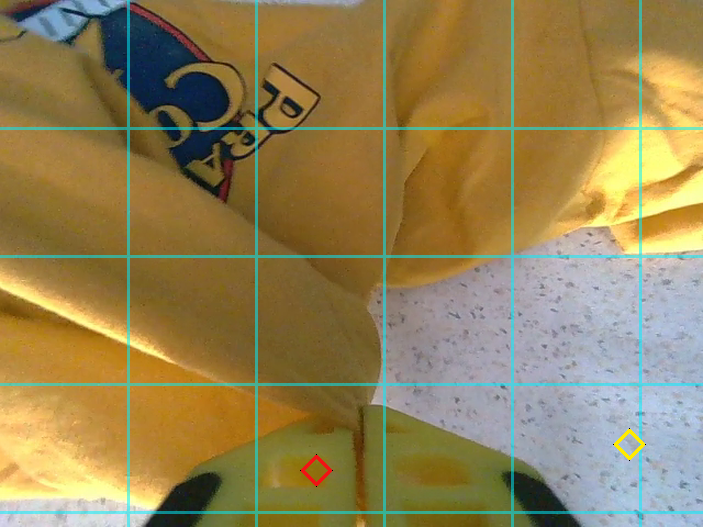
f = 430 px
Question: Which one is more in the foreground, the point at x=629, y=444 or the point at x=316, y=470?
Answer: The point at x=316, y=470.

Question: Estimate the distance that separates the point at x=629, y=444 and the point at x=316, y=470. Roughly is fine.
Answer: About 7 inches.

